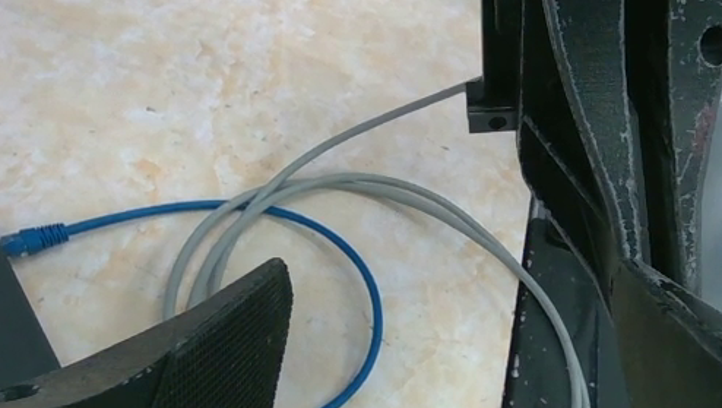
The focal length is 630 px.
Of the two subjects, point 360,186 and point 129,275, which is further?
point 360,186

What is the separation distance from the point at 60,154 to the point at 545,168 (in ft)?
1.171

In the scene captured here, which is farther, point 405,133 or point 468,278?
point 405,133

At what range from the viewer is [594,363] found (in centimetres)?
44.0

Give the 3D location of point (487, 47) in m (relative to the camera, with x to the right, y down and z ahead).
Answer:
(0.040, -0.050, 0.197)

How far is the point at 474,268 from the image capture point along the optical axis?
18.59 inches

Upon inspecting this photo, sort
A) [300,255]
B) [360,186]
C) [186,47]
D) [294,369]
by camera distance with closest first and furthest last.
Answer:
[294,369] < [300,255] < [360,186] < [186,47]

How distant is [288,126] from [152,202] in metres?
0.127

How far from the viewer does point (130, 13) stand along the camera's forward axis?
54.8 centimetres

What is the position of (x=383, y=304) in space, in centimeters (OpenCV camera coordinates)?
(1.7, 6.8, 43.1)

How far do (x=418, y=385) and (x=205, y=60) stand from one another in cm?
31.5

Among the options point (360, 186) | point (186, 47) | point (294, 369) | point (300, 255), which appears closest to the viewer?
point (294, 369)

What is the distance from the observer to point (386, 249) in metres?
0.463

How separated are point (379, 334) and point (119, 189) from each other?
194mm

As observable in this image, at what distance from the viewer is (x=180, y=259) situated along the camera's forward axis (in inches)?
16.22

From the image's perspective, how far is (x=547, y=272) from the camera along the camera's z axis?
48.6cm

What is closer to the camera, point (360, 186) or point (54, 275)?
point (54, 275)

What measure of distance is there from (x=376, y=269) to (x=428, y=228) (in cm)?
6.1

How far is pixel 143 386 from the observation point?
0.083 meters

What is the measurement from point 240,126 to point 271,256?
0.394 ft

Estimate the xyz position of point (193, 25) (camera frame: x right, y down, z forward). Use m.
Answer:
(-0.141, -0.152, 0.561)

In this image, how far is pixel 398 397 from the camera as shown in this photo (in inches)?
15.44

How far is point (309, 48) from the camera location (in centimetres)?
58.5
